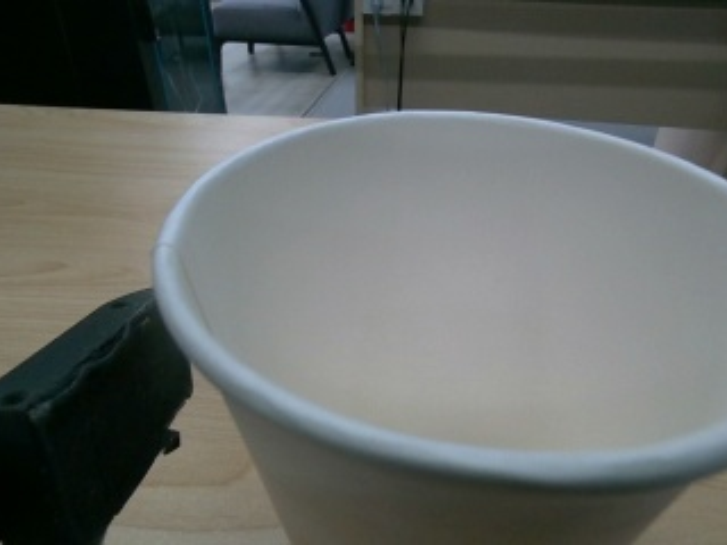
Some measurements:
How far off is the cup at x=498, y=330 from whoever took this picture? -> 11 cm.
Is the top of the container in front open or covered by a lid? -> The top is open, with no lid on it.
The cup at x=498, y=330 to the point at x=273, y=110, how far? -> 272 cm.
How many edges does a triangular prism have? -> Nine edges
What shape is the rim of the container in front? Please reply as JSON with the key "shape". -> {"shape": "round"}
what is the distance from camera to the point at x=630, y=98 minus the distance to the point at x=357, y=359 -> 132 cm.
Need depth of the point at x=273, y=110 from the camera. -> 263 cm.
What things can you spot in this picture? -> I can see a pale paper cup, a black gripper part, a light wooden table, and part of a grey chair in the background.
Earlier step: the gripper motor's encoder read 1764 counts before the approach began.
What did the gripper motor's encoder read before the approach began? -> It read 1764 counts.
